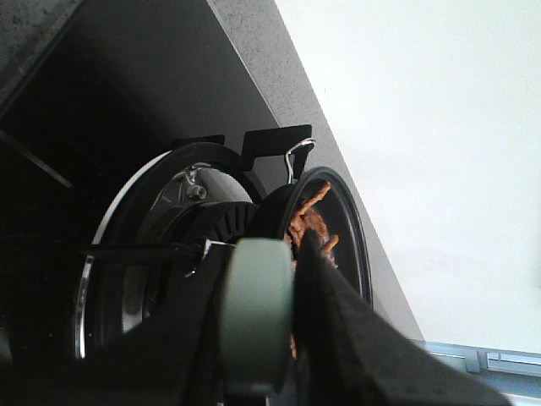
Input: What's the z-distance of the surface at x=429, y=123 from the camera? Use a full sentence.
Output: The distance from the camera to the surface at x=429, y=123 is 46.0 cm.
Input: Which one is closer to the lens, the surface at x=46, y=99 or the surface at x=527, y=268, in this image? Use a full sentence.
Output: Out of the surface at x=46, y=99 and the surface at x=527, y=268, closest to the camera is the surface at x=46, y=99.
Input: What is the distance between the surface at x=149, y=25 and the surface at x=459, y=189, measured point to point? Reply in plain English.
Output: Straight-line distance, the surface at x=149, y=25 to the surface at x=459, y=189: 45.6 cm.
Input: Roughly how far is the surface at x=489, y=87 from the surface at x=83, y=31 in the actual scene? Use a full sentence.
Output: The surface at x=489, y=87 and the surface at x=83, y=31 are 36.4 cm apart.
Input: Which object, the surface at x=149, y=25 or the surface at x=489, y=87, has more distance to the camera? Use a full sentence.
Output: Between the surface at x=489, y=87 and the surface at x=149, y=25, the one that lies farther from the camera is the surface at x=489, y=87.
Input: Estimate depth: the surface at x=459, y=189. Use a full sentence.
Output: Judging by eye, the surface at x=459, y=189 is 54.8 cm from the camera.
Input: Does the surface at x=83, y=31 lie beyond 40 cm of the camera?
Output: no
